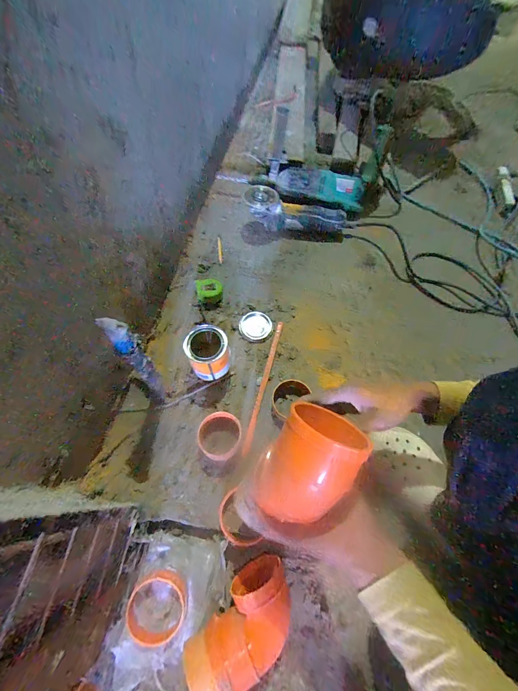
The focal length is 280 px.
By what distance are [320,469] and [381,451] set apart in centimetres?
22.4

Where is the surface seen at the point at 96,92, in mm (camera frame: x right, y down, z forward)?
(-219, -341, 381)

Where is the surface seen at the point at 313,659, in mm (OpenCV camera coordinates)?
(86, 496, 446)

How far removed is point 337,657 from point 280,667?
0.300 ft

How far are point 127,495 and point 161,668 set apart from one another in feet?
0.830

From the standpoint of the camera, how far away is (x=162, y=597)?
1.549 feet

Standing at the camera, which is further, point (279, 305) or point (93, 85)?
point (279, 305)

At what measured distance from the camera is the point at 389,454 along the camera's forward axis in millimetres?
512

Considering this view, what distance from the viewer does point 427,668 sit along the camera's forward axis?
0.756ft

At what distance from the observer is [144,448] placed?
555 mm

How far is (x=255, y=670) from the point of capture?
0.390 meters

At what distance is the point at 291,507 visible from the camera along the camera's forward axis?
1.080 feet

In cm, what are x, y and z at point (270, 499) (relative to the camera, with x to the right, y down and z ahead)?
(1.4, 18.6, 34.1)

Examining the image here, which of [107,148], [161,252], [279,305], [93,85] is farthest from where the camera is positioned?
[279,305]

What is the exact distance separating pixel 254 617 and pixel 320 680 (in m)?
0.166

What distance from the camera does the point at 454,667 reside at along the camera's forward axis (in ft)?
0.741

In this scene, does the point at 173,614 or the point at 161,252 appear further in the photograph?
the point at 161,252

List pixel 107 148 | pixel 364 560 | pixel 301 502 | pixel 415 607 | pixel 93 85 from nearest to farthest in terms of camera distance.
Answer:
pixel 415 607
pixel 364 560
pixel 301 502
pixel 93 85
pixel 107 148

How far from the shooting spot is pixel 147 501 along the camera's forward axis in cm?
50.2

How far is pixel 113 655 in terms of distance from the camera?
423mm

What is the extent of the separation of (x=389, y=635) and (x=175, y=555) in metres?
0.371

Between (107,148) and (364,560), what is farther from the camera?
(107,148)

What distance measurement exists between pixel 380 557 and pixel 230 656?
289 mm
